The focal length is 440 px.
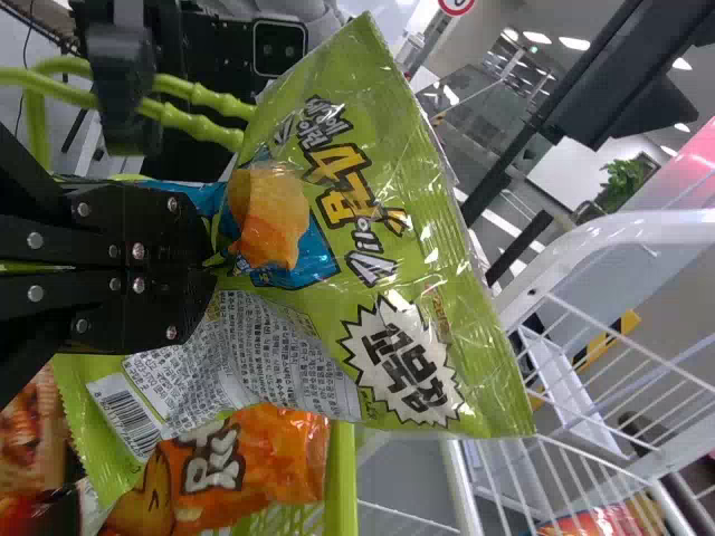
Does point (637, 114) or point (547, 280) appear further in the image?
point (637, 114)

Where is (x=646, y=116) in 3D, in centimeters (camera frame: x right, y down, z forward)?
(95.5, -50.3, 146.8)

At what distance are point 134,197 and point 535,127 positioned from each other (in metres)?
1.709

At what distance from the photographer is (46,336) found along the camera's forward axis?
0.361 feet

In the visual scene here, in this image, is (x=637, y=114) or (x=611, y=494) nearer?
(x=611, y=494)

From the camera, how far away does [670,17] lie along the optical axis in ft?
4.316

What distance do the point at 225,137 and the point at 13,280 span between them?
0.531 feet

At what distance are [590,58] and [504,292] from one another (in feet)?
5.134

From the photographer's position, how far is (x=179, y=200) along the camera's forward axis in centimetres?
15.1

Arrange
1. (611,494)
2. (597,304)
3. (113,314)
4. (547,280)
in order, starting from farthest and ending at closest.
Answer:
(597,304)
(611,494)
(547,280)
(113,314)

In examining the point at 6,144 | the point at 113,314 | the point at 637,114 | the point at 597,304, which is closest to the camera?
the point at 6,144

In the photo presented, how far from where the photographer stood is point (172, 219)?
149 mm

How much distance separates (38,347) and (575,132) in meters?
1.728

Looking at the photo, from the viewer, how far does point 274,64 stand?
1.204 ft

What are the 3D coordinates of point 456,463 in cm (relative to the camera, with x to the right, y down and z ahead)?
(5.6, 11.9, 26.2)

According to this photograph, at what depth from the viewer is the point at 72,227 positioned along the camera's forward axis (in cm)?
11.6

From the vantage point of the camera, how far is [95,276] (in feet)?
0.387

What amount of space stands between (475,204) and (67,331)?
189.0 cm

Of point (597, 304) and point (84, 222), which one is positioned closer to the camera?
point (84, 222)

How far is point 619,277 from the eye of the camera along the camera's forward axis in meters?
1.736

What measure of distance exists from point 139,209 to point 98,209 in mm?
15

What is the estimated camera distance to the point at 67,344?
119 millimetres

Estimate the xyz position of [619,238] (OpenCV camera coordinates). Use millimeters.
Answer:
(151, -16, 258)
